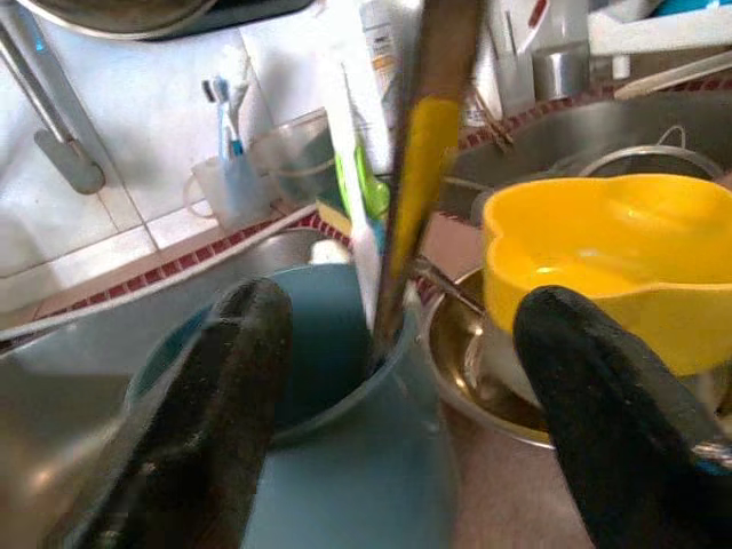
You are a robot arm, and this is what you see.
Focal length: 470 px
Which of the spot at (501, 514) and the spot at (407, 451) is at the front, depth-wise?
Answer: The spot at (407, 451)
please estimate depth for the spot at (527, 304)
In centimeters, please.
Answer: 10.1 cm
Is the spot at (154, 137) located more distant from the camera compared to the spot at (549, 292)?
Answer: Yes
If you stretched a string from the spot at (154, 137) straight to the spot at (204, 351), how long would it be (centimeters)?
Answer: 54.2 cm
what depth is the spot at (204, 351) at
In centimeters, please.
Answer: 7.3 cm
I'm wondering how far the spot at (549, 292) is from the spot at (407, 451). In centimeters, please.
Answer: 5.7 cm
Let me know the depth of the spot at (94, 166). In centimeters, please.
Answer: 47.6 cm
